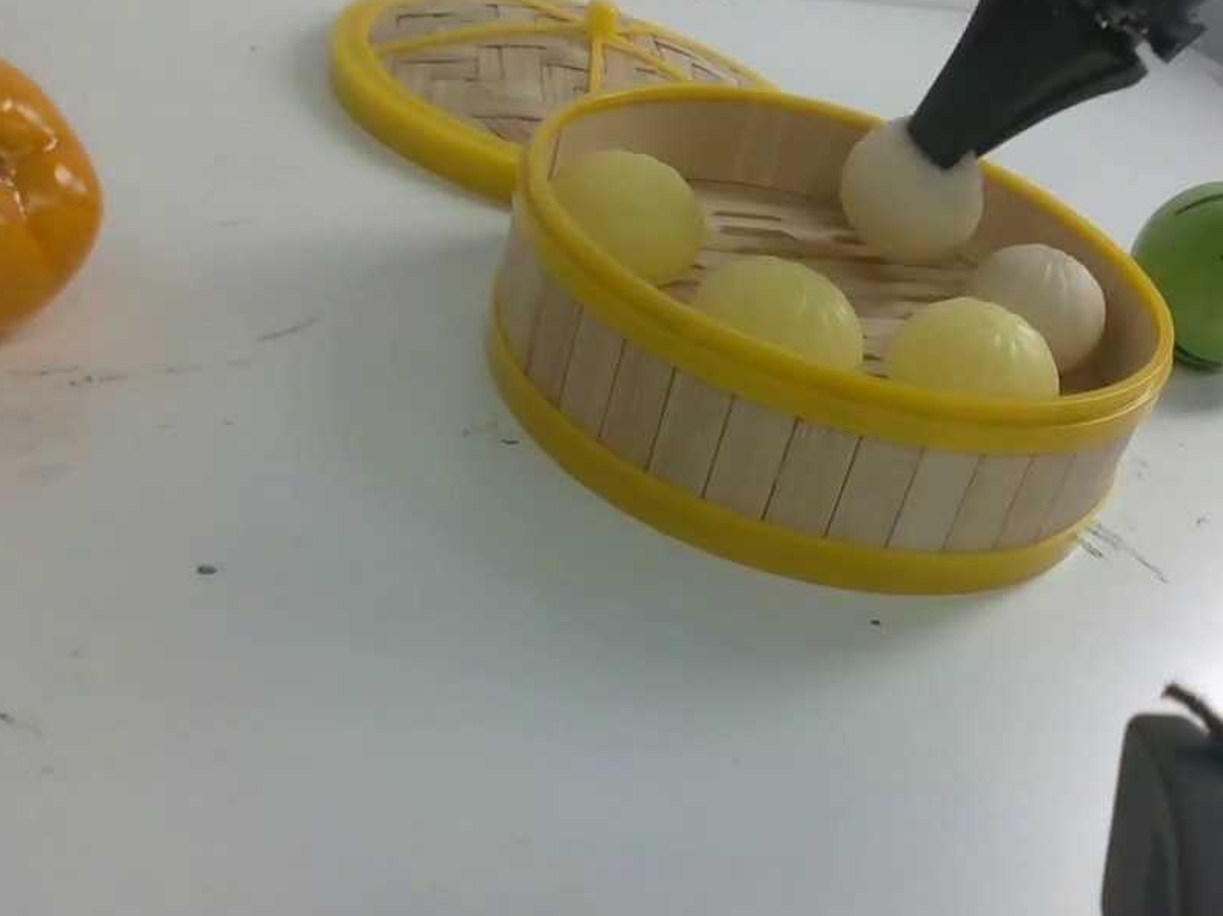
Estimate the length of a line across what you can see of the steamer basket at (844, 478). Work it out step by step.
True span ~ 20.0 cm
Edges: (511, 223), (1117, 466)
Span in pixels = sqrt((1117 - 511)**2 + (466 - 223)**2) = 653 px
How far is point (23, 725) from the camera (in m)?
0.289
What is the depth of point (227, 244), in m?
0.465
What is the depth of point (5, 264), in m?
0.359
